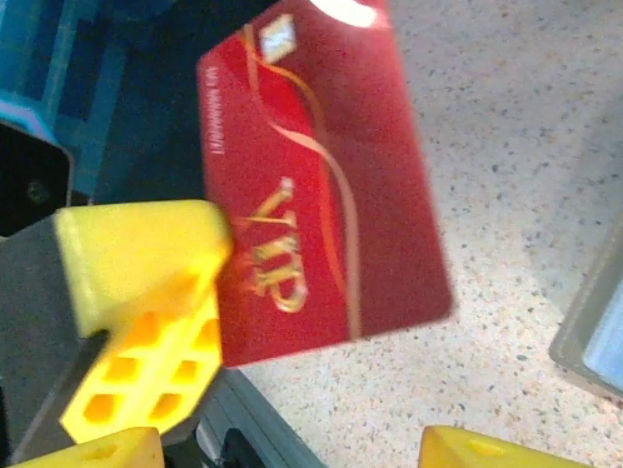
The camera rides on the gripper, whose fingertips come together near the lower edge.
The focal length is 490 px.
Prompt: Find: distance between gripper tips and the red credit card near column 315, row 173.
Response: 55 mm

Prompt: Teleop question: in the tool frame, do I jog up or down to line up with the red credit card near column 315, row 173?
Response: up

